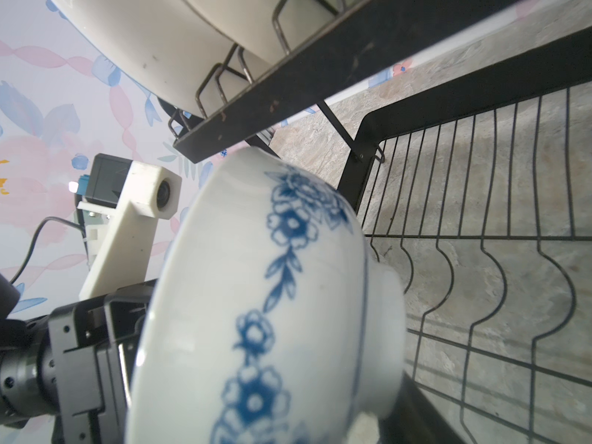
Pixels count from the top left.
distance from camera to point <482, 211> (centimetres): 25.8
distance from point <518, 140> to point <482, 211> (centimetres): 8.4
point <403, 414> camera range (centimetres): 6.2
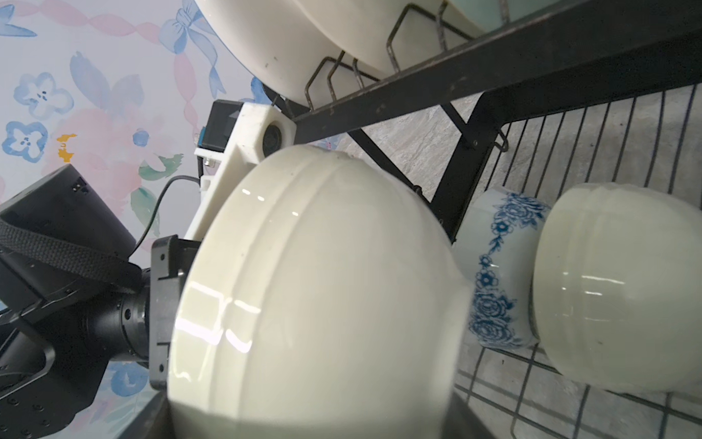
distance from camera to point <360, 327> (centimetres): 7.7
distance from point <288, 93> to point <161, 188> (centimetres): 52.5
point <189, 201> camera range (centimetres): 64.2
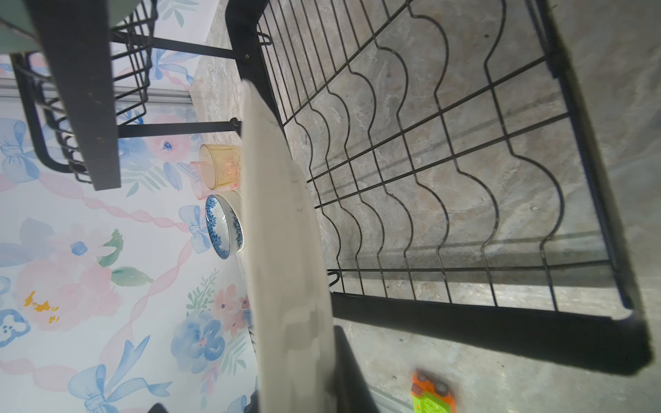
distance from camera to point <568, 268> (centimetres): 15.5
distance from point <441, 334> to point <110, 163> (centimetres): 27.6
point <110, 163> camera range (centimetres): 15.8
